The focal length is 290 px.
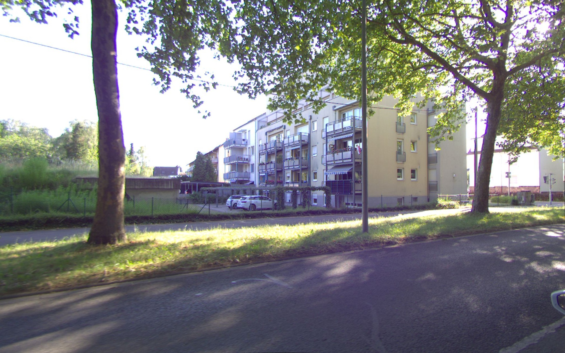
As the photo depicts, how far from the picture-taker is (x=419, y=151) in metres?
29.7

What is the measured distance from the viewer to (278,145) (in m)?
38.9

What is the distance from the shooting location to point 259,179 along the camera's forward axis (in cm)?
4318

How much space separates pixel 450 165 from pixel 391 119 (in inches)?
339

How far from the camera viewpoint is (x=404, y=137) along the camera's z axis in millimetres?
28700

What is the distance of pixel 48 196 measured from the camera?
12893mm

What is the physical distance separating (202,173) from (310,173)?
3348 centimetres

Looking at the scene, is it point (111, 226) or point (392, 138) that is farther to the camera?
point (392, 138)

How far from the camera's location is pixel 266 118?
1855 inches

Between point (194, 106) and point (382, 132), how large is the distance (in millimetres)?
22655

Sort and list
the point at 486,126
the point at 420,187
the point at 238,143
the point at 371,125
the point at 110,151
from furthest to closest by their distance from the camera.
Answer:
the point at 238,143 → the point at 420,187 → the point at 371,125 → the point at 486,126 → the point at 110,151

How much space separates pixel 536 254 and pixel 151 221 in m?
12.8

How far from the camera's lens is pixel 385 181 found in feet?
89.0

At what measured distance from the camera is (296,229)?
8654 millimetres

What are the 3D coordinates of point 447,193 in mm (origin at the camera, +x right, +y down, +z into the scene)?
(16798, 1500, 29887)

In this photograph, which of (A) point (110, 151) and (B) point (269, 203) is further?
(B) point (269, 203)

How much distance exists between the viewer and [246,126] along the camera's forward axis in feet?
166

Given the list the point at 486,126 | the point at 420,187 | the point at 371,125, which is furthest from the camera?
the point at 420,187

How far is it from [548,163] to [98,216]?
60.7 metres

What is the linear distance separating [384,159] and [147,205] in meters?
20.8

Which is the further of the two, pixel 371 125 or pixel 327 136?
pixel 327 136

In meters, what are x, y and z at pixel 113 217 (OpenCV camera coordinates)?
(-3.62, 0.78, 6.14)

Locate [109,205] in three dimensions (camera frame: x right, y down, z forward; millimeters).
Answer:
(-3652, 530, 6033)
